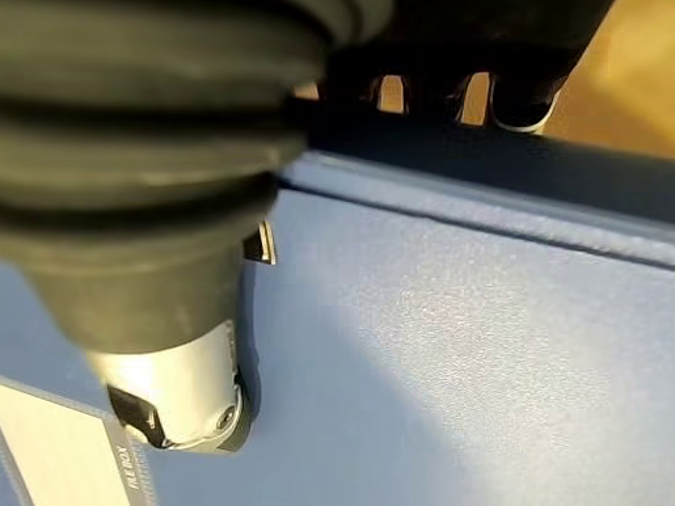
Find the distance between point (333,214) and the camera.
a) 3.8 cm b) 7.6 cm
b
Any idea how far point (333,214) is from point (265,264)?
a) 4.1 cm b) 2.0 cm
b
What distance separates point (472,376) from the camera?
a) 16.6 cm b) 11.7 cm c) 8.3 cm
c
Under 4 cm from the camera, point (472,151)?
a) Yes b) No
b
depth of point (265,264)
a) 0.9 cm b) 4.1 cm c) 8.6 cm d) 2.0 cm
c
